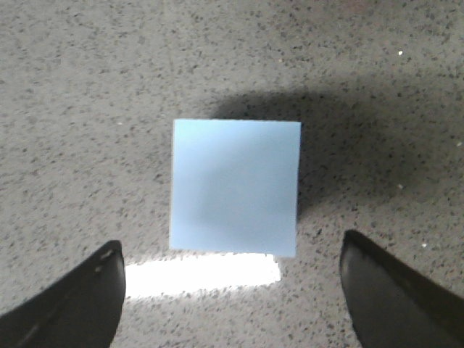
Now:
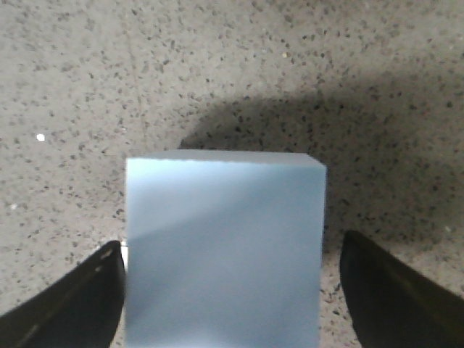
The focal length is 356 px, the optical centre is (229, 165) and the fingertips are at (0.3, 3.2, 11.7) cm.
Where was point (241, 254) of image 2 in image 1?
[246, 180]
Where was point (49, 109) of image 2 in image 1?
[110, 100]
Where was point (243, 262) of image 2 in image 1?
[247, 185]
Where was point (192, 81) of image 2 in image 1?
[213, 80]
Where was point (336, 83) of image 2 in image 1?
[318, 80]
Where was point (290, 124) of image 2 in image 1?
[284, 110]
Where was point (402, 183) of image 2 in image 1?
[366, 152]
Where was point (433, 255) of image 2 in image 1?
[390, 206]
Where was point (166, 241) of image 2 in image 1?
[198, 172]
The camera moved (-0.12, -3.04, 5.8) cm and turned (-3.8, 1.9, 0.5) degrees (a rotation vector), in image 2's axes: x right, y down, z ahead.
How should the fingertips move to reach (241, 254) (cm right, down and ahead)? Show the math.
In image 1: (246, 180)
Lens distortion: small
With the camera's turn undone = (246, 180) rotated by (3.8, -1.9, -0.5) degrees = (234, 156)
Parallax in y = 156 - 254 = -98 px
Pixels from centre = 156 - 165 = -9 px
Depth = (focal length · move down - pixels from centre · move ahead) / parallax = (356 · (-3.04) - (-9) · 5.8) / (-98) = (-1082.24 - (-52.2)) / (-98) = -1030.04 / (-98) = 10.5 cm
Right of the camera = (x - centre x) · depth / focal length = (241 - 229) · 10.5 / 356 = 0.4 cm
Down from the camera = (y - centre y) · depth / focal length = (254 - 165) · 10.5 / 356 = 2.6 cm
Offset = (right, down, depth) - fingertips = (0.4, 2.6, 10.5) - (0.3, 3.2, 11.7) = (0.1, -0.6, -1.2) cm
Would closing now pinch that exact spot? yes
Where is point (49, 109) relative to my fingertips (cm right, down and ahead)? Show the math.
In image 1: (110, 100)
Lens distortion: small
With the camera's turn undone = (110, 100) rotated by (3.8, -1.9, -0.5) degrees = (94, 75)
Parallax in x = 94 - 49 = 45 px
Pixels from centre = 94 - 229 = -135 px
Depth = (focal length · move right - pixels from centre · move ahead) / parallax = (356 · (-0.12) - (-135) · 5.8) / 45 = (-42.72 - (-783)) / 45 = 740.28 / 45 = 16.5 cm
Right of the camera = (x - centre x) · depth / focal length = (49 - 229) · 16.5 / 356 = -8.3 cm
Down from the camera = (y - centre y) · depth / focal length = (109 - 165) · 16.5 / 356 = -2.6 cm
Offset = (right, down, depth) - fingertips = (-8.3, -2.6, 16.5) - (0.3, 3.2, 11.7) = (-8.6, -5.8, 4.8) cm
Would closing now pinch that exact spot? no
